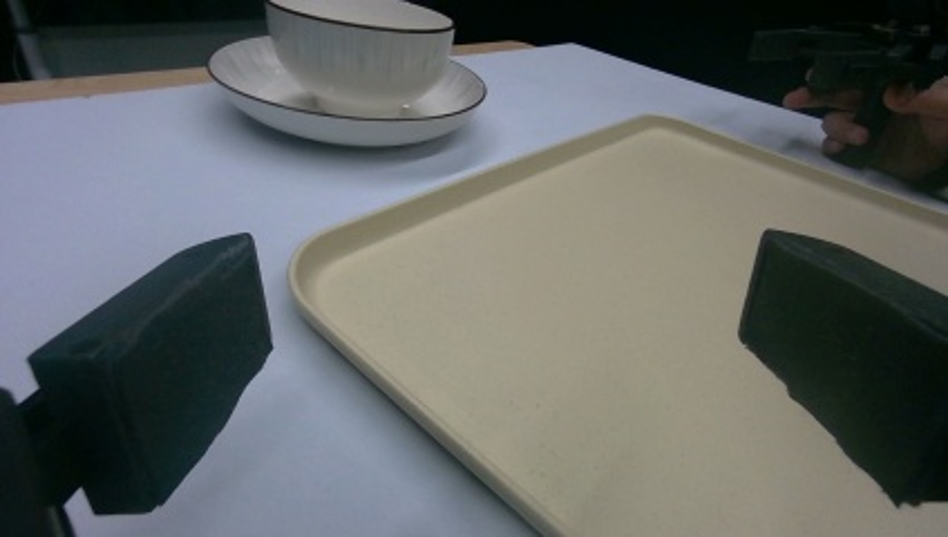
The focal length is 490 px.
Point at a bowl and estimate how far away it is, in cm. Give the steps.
Pixel: (363, 50)
Opposite edges: (280, 59), (448, 59)
Size in pixels = 448 - 280 = 168 px
True size ≈ 9.8 cm
Distance from the camera = focal length · true size / size in pixels = 490 · 9.8 / 168 = 28.6 cm
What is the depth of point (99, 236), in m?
0.191
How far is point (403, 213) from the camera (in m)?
0.227
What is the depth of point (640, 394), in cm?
16.9
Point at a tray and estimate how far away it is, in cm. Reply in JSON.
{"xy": [528, 296], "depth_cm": 20.4}
